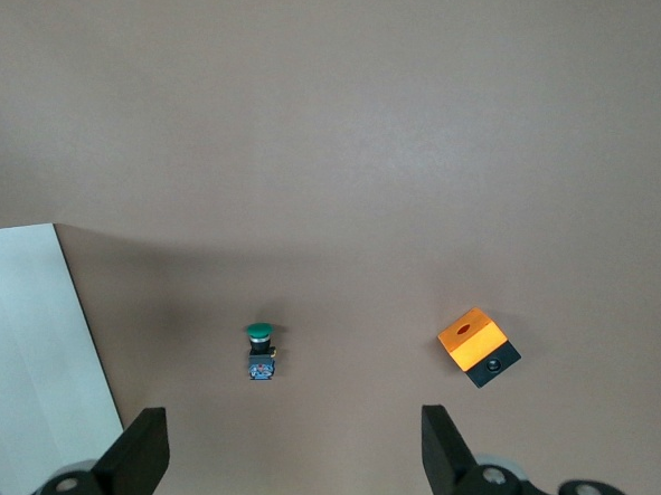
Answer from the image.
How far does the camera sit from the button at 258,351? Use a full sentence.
The button at 258,351 appears at a camera distance of 0.631 metres.
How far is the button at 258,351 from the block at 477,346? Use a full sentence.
The estimated distance from the block at 477,346 to the button at 258,351 is 0.305 metres.
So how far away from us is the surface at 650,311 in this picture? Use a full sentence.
The surface at 650,311 sits 0.633 metres from the camera.
